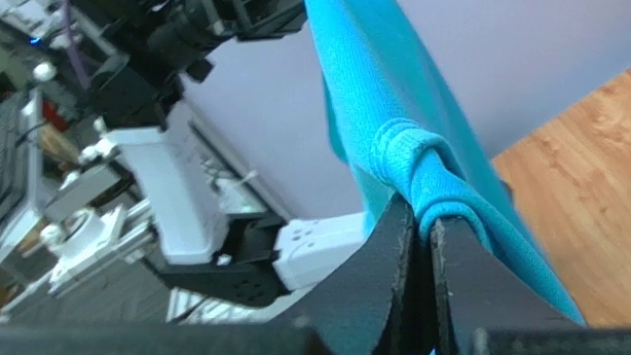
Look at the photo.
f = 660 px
**Question:** Distance from camera to the spot at (455, 87): does it exceed 50 cm? Yes or no?
**Answer:** yes

**Question:** Depth of the spot at (411, 11) from the viewer in cm? Just the number.
**Answer:** 87.8

**Question:** Checking: how far is the spot at (411, 11) from the spot at (412, 248) in cm? Just the number.
**Answer:** 81.4

**Question:** the spot at (517, 14) or the spot at (294, 288) nearer to camera
**Answer:** spot at (294, 288)

**Question:** The spot at (517, 14) and the spot at (455, 87): distance in cm? Just the number.
**Answer:** 13.6

